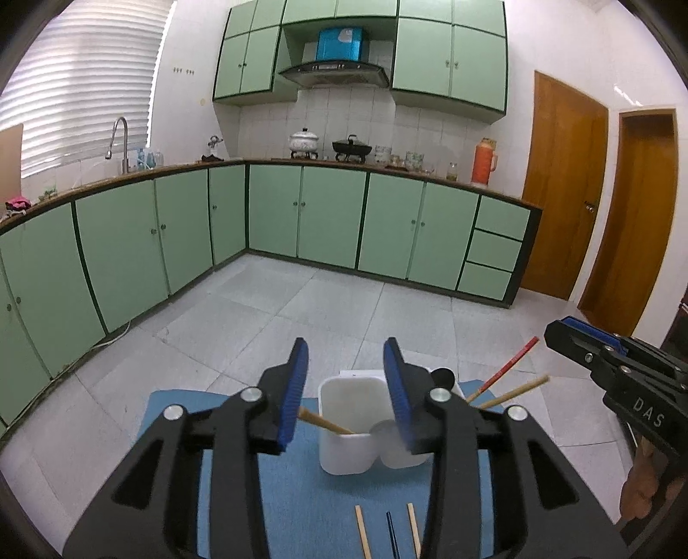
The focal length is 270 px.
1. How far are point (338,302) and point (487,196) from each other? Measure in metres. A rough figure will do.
1.2 m
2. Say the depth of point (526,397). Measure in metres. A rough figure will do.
1.0 m
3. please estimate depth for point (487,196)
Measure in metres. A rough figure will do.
1.4 m
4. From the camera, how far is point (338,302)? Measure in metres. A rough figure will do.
1.6 m
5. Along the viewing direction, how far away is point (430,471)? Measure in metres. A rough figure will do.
0.3 m
